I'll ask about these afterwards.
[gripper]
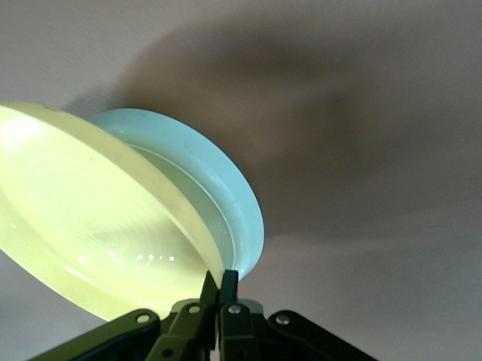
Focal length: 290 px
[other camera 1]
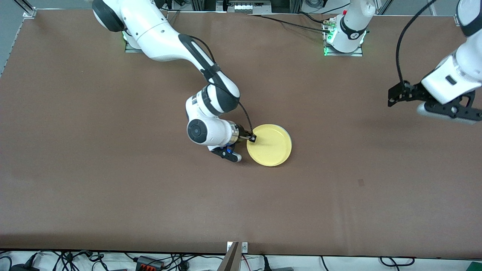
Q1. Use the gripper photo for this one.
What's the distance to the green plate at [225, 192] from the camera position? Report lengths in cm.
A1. roughly 19.1cm

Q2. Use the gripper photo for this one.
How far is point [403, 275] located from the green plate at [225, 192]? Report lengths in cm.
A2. roughly 13.7cm

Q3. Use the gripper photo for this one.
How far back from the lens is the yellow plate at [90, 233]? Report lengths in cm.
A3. roughly 17.7cm

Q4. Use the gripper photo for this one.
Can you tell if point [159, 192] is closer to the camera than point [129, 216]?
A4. yes

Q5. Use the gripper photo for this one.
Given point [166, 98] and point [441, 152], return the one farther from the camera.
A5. point [166, 98]

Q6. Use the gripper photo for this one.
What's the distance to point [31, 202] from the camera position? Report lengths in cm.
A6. roughly 17.6cm

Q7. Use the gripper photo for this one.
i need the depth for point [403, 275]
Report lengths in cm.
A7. roughly 20.2cm

